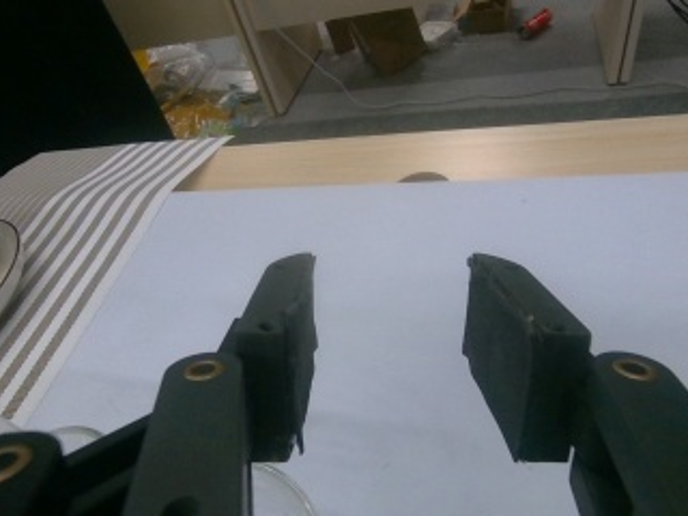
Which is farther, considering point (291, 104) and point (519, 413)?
point (291, 104)

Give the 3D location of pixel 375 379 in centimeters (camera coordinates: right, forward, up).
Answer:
(1.7, 25.9, -6.7)

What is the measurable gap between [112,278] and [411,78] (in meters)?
1.669

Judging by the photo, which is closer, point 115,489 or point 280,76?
point 115,489

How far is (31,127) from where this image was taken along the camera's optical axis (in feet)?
4.514

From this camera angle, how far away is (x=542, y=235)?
0.968ft

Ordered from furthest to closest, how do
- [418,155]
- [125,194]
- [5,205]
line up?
[5,205] → [125,194] → [418,155]

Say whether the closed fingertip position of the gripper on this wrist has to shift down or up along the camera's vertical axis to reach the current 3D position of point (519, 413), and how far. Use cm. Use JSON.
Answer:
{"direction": "down", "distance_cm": 1.8}

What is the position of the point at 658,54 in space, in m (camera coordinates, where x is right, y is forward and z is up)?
(1.049, 1.530, 0.678)

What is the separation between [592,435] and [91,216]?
47.2 cm

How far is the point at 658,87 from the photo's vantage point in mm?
1418

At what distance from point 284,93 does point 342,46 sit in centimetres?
44.2

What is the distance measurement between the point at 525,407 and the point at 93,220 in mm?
454

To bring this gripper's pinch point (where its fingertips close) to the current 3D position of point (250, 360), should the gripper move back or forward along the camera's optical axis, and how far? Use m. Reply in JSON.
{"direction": "back", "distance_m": 0.039}

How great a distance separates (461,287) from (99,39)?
1.462 metres

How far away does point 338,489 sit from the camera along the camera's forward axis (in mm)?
225

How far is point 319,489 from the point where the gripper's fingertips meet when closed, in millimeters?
158

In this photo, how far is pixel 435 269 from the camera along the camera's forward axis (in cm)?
29.9

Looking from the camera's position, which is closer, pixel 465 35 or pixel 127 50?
pixel 127 50

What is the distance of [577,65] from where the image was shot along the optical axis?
1.610m

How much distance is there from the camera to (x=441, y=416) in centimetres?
23.6

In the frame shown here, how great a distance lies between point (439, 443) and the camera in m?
0.227

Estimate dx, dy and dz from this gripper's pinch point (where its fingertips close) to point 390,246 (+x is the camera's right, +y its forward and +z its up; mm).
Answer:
(21, 210, 15)

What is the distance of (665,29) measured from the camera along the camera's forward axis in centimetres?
162.2

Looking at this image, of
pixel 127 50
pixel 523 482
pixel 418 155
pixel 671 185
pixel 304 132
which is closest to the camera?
pixel 523 482

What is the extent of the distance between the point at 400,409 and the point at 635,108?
59.28 inches

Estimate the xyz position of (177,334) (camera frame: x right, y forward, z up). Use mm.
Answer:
(-113, 318, -52)
